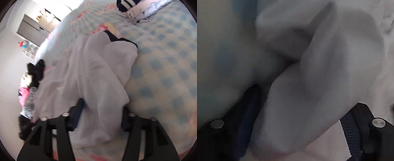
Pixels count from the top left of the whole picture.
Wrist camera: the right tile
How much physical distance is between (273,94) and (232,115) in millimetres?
22

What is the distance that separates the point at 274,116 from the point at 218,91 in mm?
28

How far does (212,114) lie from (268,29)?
45 mm

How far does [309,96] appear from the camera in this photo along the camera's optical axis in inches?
3.15

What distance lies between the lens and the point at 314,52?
0.077m

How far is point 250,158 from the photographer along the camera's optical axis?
93 mm

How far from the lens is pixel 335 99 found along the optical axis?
7.5cm

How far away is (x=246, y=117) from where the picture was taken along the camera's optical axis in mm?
81

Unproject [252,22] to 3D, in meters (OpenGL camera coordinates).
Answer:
(-0.020, 0.027, -0.082)

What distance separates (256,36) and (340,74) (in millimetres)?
42

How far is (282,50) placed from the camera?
0.093 meters

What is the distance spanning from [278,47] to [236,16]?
0.087 ft

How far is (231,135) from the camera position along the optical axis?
0.070 m

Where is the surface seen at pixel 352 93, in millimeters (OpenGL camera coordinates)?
(24, -6, -75)

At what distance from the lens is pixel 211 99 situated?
0.231 ft

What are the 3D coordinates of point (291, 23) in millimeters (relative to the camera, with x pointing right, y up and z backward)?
(-2, 24, -77)

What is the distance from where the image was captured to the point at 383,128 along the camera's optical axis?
0.237 ft

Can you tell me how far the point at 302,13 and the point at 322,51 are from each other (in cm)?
1.9
